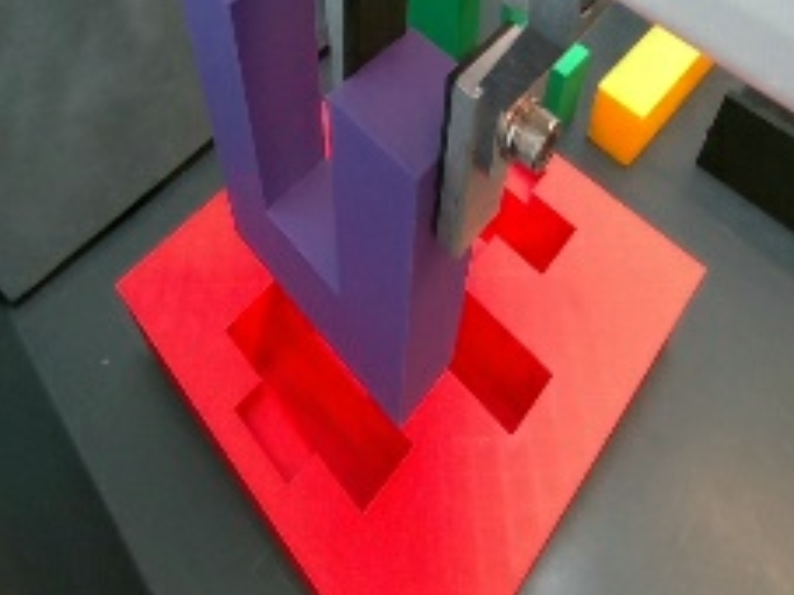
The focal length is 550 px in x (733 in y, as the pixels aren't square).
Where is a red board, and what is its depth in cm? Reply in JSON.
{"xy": [417, 540], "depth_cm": 23.5}
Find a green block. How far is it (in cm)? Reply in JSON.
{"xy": [568, 78], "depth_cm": 38.7}
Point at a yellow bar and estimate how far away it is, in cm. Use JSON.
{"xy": [631, 103], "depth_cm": 37.8}
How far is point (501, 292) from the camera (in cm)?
29.1
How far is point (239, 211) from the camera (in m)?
0.23
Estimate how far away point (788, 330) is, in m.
0.34
